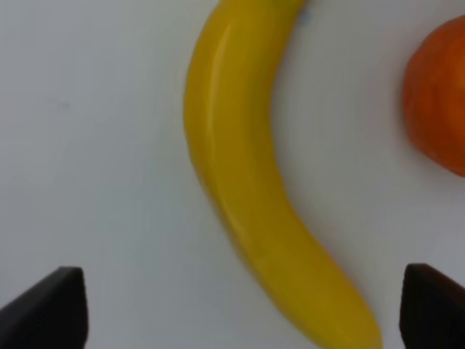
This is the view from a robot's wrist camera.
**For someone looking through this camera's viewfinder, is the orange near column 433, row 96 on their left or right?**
right

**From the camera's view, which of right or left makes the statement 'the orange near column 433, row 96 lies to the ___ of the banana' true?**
right

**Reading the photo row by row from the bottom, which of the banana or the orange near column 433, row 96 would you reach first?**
the orange

